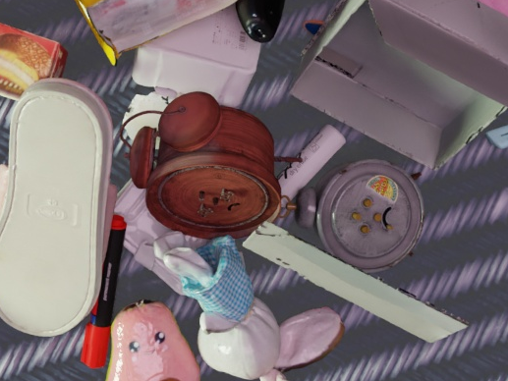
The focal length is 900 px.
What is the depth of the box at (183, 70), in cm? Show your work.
Edges: (128, 107), (260, 50)
Actual span across the line of sight ≈ 13.3 cm
Span in the image = √((260 - 128)² + (107 - 50)²) = 144 px
Distance from the camera = focal length · actual span / span in the image = 900 · 13.3 / 144 = 83.1 cm
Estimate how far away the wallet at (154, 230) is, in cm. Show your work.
Edges: (123, 186), (200, 247)
Actual span across the line of sight ≈ 9.2 cm
Span in the image = √((200 - 123)² + (247 - 186)²) = 98 px
Distance from the camera = focal length · actual span / span in the image = 900 · 9.2 / 98 = 84.5 cm
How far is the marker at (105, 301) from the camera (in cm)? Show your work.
Edges: (117, 214), (92, 369)
Actual span across the line of sight ≈ 14.3 cm
Span in the image = √((117 - 92)² + (369 - 214)²) = 157 px
Distance from the camera = focal length · actual span / span in the image = 900 · 14.3 / 157 = 82.0 cm
